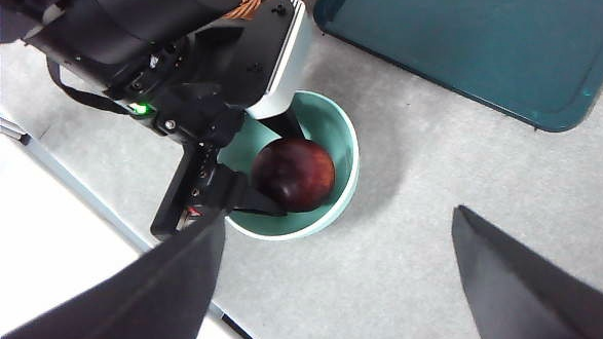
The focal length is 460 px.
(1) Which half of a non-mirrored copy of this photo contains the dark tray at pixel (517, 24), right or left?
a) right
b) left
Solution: a
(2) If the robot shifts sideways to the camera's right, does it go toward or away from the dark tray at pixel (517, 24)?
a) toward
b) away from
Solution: a
